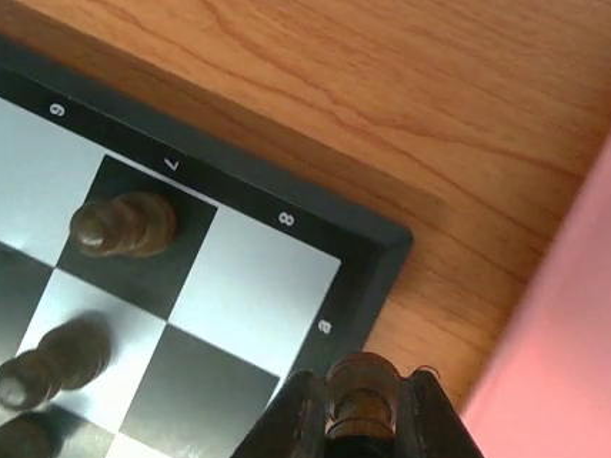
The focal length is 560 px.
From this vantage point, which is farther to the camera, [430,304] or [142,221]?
[430,304]

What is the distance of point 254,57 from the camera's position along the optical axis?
15.2cm

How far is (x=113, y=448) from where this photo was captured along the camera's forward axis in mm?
148

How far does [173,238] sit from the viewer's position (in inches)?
5.60

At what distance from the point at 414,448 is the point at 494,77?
4.29 inches

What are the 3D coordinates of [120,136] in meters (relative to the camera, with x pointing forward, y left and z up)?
(0.142, 0.045, 0.023)

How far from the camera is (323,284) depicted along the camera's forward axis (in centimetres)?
13.8

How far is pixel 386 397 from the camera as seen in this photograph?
0.10 meters

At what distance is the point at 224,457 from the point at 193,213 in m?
0.06

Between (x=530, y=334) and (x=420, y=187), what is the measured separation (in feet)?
0.16

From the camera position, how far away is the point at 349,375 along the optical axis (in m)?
0.11

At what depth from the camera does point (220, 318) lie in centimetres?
14.2

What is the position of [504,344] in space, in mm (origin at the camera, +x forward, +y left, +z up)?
(136, -49, -29)

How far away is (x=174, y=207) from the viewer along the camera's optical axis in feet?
0.46

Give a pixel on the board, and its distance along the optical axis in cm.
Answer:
(230,194), 13.9 cm

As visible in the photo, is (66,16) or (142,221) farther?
(66,16)
